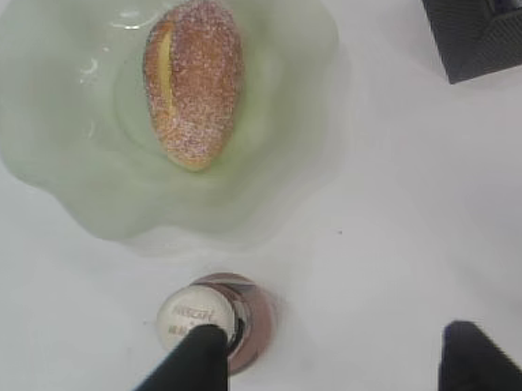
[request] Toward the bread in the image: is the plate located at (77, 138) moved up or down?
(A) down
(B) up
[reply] B
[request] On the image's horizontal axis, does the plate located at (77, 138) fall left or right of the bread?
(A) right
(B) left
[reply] B
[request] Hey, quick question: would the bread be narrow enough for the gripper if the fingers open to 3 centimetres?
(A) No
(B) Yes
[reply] A
